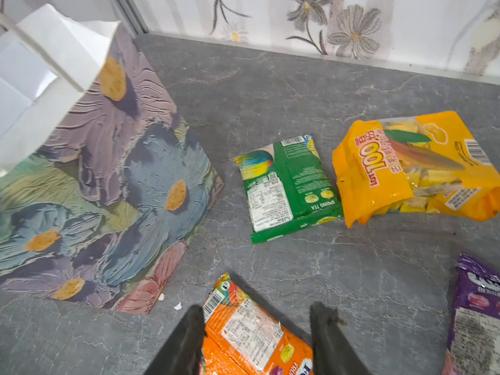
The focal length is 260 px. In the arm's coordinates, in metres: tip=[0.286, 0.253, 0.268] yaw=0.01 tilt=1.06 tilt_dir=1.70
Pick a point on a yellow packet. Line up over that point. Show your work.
Yellow packet: pixel (412, 164)
Where the gripper would land: (298, 341)
Gap right in the image ≈ 0.151 m
Gap up in the image ≈ 0.158 m
Image right, in the arm's axes = (cos(yaw), sin(yaw)) = (cos(0.01), sin(0.01)) = (1.000, 0.010)
Image up, in the arm's axes = (-sin(yaw), cos(yaw)) = (-0.010, 1.000)
Move = gap right × image right + gap up × image up = 0.151 × (1.000, 0.010) + 0.158 × (-0.010, 1.000) = (0.149, 0.160) m
Target = tip + move = (0.286, 0.253) + (0.149, 0.160) = (0.435, 0.413) m
Distance to move = √(0.149² + 0.160²) = 0.219 m
Lined up to begin with (within 0.02 m)? 0.219 ≥ 0.02, so no
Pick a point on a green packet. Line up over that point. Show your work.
Green packet: pixel (293, 202)
Where the gripper would land: (298, 341)
Gap right in the image ≈ 0.013 m
Gap up in the image ≈ 0.155 m
Image right, in the arm's axes = (cos(yaw), sin(yaw)) = (cos(0.01), sin(0.01)) = (1.000, 0.010)
Image up, in the arm's axes = (-sin(yaw), cos(yaw)) = (-0.010, 1.000)
Move = gap right × image right + gap up × image up = 0.013 × (1.000, 0.010) + 0.155 × (-0.010, 1.000) = (0.011, 0.155) m
Target = tip + move = (0.286, 0.253) + (0.011, 0.155) = (0.297, 0.408) m
Distance to move = √(0.011² + 0.155²) = 0.155 m
Lined up to begin with (within 0.02 m)? 0.155 ≥ 0.02, so no
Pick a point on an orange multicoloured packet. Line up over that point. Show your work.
Orange multicoloured packet: pixel (256, 368)
Where the gripper would land: (298, 341)
Gap right in the image ≈ -0.045 m
Gap up in the image ≈ -0.024 m
Image right, in the arm's axes = (cos(yaw), sin(yaw)) = (cos(0.01), sin(0.01)) = (1.000, 0.010)
Image up, in the arm's axes = (-sin(yaw), cos(yaw)) = (-0.010, 1.000)
Move = gap right × image right + gap up × image up = -0.045 × (1.000, 0.010) + (-0.024) × (-0.010, 1.000) = (-0.045, -0.024) m
Target = tip + move = (0.286, 0.253) + (-0.045, -0.024) = (0.241, 0.229) m
Distance to move = √((-0.045)² + (-0.024)²) = 0.051 m
Lined up to begin with (within 0.02 m)? 0.051 ≥ 0.02, so no
